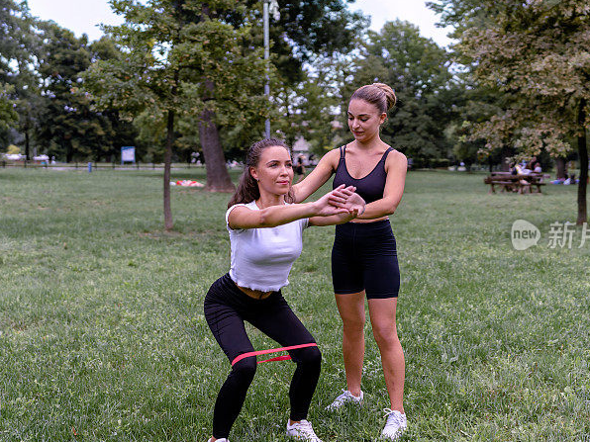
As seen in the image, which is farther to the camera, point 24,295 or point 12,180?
point 12,180

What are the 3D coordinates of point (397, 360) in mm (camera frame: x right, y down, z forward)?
(640, 872, 3454)

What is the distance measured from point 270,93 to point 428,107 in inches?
1448

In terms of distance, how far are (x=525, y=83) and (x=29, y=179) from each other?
28.0m

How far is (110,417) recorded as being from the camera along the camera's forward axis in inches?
145

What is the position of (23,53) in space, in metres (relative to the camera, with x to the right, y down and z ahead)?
(-20.56, -12.68, 44.59)

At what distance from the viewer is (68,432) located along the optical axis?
3.51 m

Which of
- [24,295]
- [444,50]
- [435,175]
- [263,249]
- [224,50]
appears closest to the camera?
[263,249]

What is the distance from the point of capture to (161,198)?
21209 millimetres

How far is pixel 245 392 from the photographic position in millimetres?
2991

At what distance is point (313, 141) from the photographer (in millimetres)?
47532

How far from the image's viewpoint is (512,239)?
37.3 feet

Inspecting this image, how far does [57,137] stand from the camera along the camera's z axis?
59.5 meters

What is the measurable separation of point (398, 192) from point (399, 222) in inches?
447

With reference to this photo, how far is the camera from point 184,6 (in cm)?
1126

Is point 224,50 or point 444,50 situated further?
point 444,50

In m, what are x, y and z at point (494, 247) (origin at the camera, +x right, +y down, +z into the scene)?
(3.80, 0.51, 10.44)

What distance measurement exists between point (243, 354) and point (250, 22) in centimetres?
1125

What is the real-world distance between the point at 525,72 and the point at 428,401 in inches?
384

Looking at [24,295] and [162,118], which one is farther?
[162,118]

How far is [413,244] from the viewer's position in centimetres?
1082

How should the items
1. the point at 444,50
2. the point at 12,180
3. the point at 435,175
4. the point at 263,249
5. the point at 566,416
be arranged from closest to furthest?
the point at 263,249
the point at 566,416
the point at 12,180
the point at 444,50
the point at 435,175

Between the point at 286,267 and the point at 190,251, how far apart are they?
286 inches
